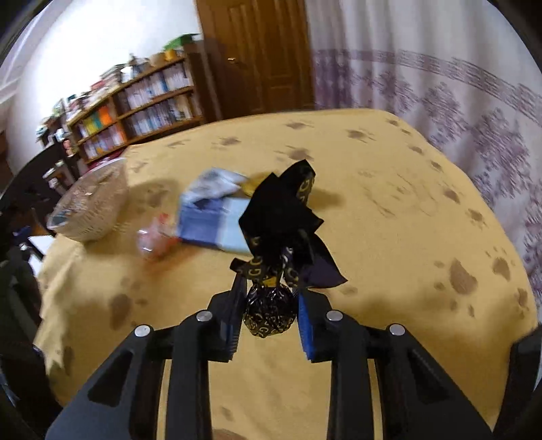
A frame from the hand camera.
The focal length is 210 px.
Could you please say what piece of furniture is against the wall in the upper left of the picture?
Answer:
A bookshelf.
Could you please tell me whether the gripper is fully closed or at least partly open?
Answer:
At least partly open.
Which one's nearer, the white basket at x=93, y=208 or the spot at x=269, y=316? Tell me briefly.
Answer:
The nearer one is the spot at x=269, y=316.
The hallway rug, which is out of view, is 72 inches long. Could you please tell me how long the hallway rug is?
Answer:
The hallway rug is 72 inches long.
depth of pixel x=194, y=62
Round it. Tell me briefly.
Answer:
About 114cm from the camera.
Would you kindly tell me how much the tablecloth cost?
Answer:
Sorry, the photo can't show that.
